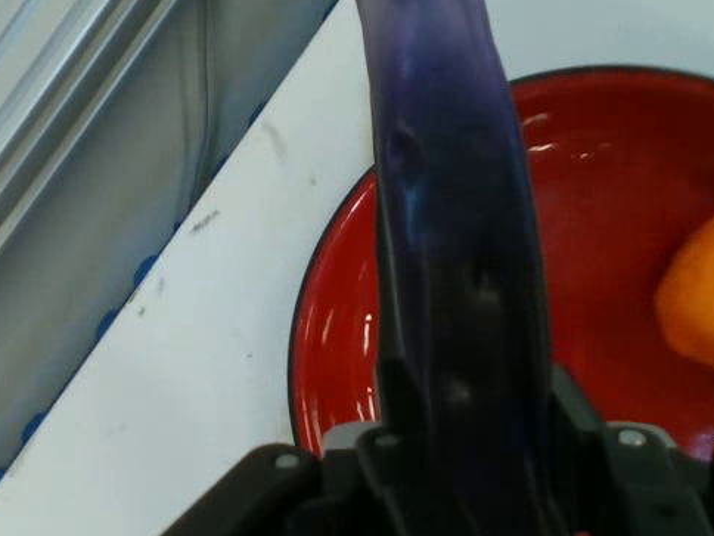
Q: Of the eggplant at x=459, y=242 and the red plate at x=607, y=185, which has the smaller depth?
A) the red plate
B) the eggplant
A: B)
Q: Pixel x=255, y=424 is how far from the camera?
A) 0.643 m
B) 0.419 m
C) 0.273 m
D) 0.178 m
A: B)
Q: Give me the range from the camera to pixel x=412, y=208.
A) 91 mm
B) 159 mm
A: B)
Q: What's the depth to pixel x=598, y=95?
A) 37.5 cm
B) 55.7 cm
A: A)
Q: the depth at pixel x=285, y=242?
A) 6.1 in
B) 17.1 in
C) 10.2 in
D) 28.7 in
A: B)
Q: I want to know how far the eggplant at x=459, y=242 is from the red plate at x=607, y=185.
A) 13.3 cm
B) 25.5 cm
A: B)
